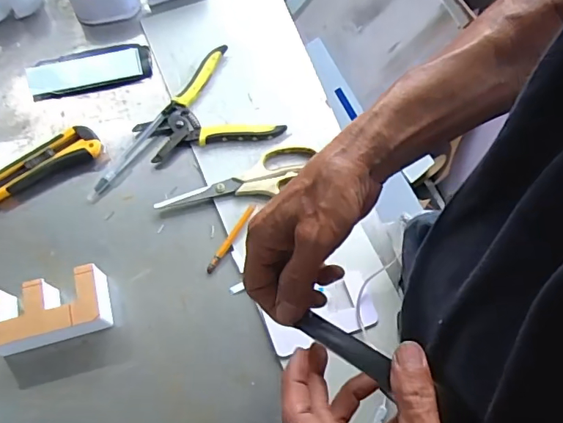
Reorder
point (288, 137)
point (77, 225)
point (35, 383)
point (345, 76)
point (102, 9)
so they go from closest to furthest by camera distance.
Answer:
point (35, 383)
point (77, 225)
point (288, 137)
point (102, 9)
point (345, 76)

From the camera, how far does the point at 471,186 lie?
0.341 meters

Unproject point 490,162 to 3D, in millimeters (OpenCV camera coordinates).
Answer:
(136, -32, 322)

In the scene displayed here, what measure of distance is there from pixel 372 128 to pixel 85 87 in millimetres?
421

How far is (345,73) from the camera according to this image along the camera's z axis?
1465mm

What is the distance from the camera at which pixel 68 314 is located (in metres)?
0.457

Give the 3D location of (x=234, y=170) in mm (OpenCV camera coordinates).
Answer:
(-54, -48, 575)

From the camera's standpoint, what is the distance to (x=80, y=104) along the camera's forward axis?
1.954 feet

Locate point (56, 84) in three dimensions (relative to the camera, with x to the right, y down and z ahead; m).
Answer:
(-0.275, -0.154, 0.601)

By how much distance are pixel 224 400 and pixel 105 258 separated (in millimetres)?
191

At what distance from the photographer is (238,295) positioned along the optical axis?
51.0 centimetres

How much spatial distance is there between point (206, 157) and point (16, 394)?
0.305 meters

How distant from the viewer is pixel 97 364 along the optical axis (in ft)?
1.581

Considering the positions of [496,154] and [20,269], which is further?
[20,269]

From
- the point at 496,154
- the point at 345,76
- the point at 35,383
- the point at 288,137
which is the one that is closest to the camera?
the point at 496,154

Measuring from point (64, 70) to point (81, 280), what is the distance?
0.285 metres

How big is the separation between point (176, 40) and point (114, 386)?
0.418 metres

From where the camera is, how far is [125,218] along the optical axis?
1.767 ft

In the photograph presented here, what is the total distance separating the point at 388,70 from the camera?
1.393m

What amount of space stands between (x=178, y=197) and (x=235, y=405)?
223 mm

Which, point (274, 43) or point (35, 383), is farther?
point (274, 43)

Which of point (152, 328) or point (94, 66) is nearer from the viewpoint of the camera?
point (152, 328)

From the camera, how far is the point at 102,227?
531 mm
